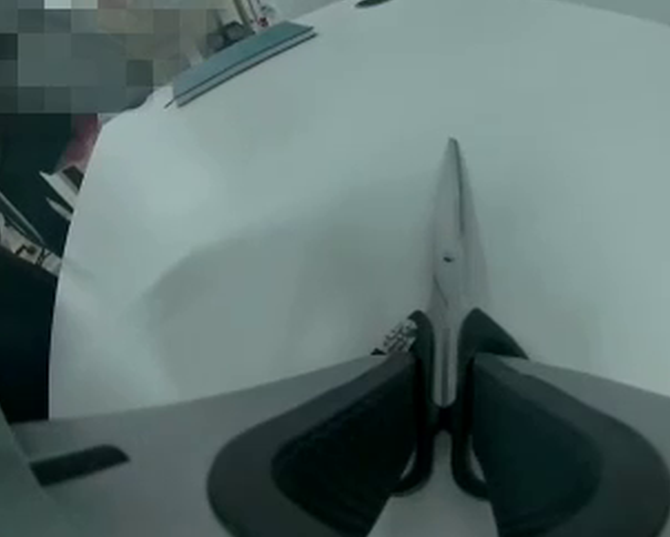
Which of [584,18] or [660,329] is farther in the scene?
[584,18]

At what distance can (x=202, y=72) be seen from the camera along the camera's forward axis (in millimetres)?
443

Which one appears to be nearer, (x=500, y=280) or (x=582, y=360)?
(x=582, y=360)

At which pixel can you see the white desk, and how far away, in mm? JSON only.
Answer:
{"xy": [617, 98], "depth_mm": 152}

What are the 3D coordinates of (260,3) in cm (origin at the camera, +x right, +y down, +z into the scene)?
(-40.2, -111.3, 122.2)

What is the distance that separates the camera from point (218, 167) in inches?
10.87

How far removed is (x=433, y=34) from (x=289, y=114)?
0.603 ft

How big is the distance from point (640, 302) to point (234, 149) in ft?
0.993

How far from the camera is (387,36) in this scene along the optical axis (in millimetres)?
329

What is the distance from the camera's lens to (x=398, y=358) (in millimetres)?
112

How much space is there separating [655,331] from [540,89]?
185 mm

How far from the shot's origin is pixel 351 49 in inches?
13.16

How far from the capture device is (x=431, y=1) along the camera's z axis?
0.370 meters

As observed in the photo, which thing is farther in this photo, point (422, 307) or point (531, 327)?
point (422, 307)

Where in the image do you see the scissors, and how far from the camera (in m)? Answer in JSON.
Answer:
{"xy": [451, 231], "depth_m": 0.153}

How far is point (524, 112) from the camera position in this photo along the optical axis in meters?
0.179

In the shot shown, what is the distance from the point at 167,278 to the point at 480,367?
0.196 meters

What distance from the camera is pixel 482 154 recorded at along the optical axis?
174 millimetres

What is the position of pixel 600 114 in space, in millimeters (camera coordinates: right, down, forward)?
(165, -94, 152)
